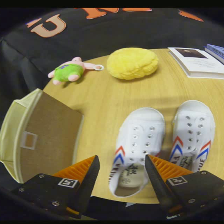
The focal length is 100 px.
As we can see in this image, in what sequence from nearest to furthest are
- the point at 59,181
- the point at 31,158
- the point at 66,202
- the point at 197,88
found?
the point at 66,202
the point at 59,181
the point at 31,158
the point at 197,88

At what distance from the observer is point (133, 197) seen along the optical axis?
0.458 feet

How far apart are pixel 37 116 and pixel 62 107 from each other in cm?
7.3

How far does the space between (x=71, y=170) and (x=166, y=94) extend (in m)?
0.246

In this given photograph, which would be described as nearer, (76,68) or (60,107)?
(60,107)

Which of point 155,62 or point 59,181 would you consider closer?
point 59,181

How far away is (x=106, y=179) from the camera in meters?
0.176

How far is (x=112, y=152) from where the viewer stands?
0.665 feet

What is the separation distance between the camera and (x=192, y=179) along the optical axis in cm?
5.6

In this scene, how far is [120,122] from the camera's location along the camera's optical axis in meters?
0.231

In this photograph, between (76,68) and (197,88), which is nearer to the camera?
(197,88)

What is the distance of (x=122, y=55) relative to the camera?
0.250 m

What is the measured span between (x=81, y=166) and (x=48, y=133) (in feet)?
0.417

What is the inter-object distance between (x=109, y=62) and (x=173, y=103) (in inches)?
7.81

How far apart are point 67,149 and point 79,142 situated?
3.5cm

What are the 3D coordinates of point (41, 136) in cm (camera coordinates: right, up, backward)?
(-14.2, -4.5, -16.8)

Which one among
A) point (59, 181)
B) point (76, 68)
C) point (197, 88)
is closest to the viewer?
point (59, 181)

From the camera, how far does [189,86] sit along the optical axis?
0.212 metres

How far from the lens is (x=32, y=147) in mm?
146

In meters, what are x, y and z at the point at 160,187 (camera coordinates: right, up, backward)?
(0.047, -0.072, -0.071)

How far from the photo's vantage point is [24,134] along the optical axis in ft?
0.442

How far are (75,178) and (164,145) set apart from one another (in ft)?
0.534

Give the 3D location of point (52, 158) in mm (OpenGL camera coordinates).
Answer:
(-132, -101, -185)
